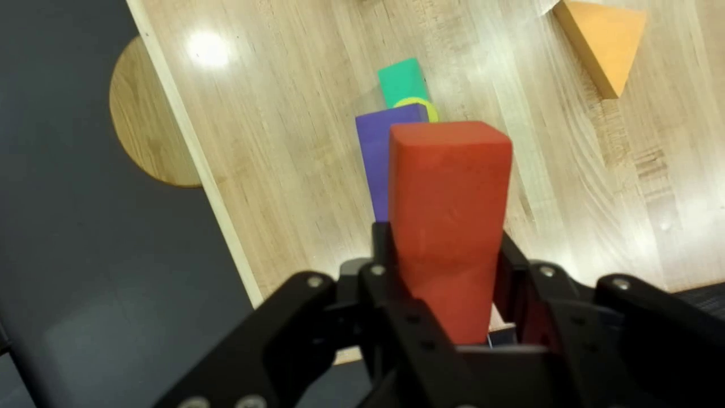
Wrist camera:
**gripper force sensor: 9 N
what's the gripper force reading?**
9 N

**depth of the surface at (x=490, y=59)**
0.426 m

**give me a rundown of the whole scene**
A black gripper is holding a red rectangular block above a light wooden tabletop. Purple and green blocks and something yellow and curved are on the table behind it, with an orange triangular block near the top right. Off the table's left edge there's a dark floor and a round wooden surface.

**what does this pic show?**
A wrist-view shot of a black gripper holding a red block over a wooden table with a few other coloured blocks on it.

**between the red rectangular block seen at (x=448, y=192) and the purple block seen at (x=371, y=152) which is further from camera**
the purple block

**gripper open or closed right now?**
Closed on an object

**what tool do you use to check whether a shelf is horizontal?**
A spirit level

